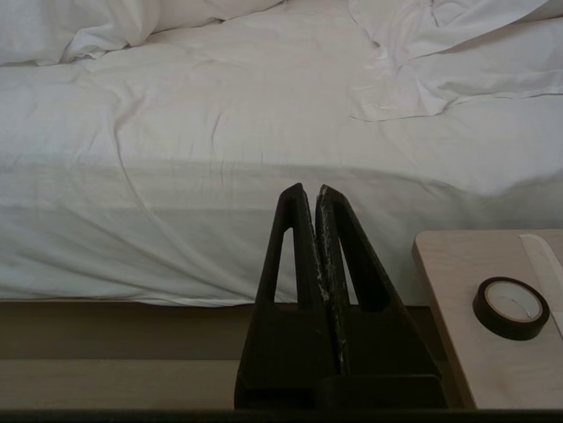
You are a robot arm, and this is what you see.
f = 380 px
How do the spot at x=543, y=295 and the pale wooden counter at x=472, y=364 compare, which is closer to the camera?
That would be the pale wooden counter at x=472, y=364.
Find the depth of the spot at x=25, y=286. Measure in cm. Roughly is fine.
The camera is 56 cm from the spot at x=25, y=286.
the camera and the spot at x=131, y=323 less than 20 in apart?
no
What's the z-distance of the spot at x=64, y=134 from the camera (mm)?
Looks like 477 mm.
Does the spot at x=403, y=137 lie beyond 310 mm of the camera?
yes
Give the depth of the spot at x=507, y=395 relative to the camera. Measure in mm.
About 283 mm from the camera.
